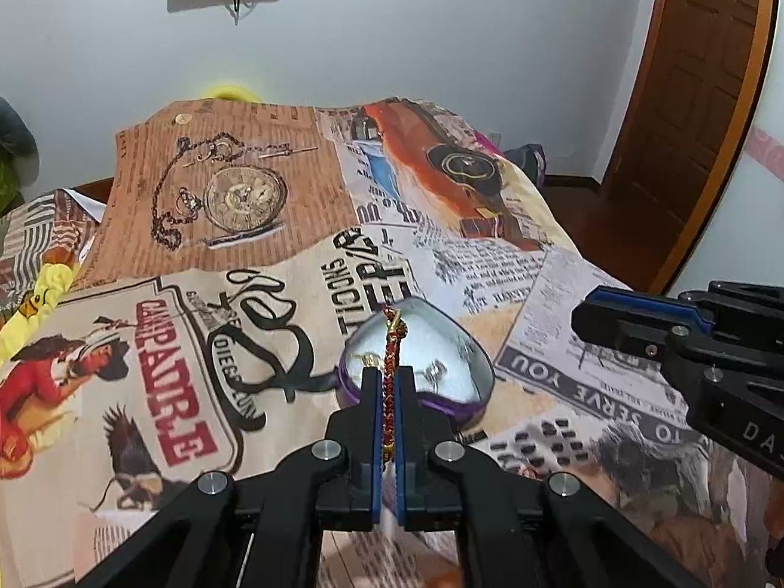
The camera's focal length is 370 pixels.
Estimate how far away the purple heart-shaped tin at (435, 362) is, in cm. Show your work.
Actual size ≈ 10.1 cm
Edge pixels: (344, 344), (494, 375)
Size in the image = √((494 − 344)² + (375 − 344)²) = 153 px
Depth = focal length × actual size / size in the image = 370 × 10.1 / 153 = 24.4 cm
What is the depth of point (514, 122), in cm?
163.9
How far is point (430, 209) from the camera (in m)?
0.597
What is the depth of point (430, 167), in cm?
68.5
